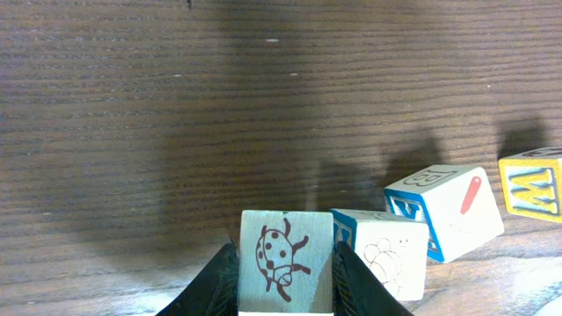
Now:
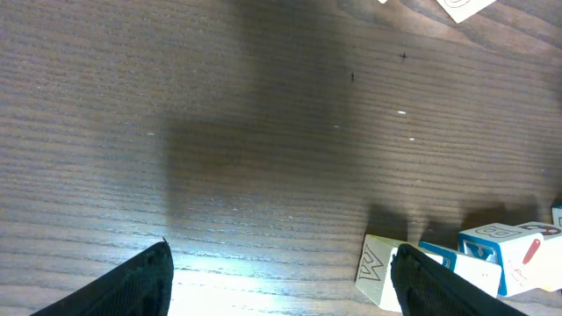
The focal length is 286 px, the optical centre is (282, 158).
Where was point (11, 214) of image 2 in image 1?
out of view
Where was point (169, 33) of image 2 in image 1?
out of view
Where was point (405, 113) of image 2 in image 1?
[278, 41]
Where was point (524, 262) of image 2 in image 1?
[463, 212]
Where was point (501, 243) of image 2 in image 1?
[425, 193]
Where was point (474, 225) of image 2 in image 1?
[402, 174]
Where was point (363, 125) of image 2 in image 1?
[217, 67]
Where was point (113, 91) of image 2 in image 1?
out of view
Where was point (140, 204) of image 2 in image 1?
out of view
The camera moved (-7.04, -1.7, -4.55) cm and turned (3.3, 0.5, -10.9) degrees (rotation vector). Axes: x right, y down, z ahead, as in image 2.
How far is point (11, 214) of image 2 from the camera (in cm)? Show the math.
Same point in image 1: out of view, so can't triangulate
Depth ≈ 13.2 cm
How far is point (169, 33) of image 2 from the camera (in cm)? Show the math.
Same point in image 1: out of view, so can't triangulate
Depth ≈ 14.9 cm
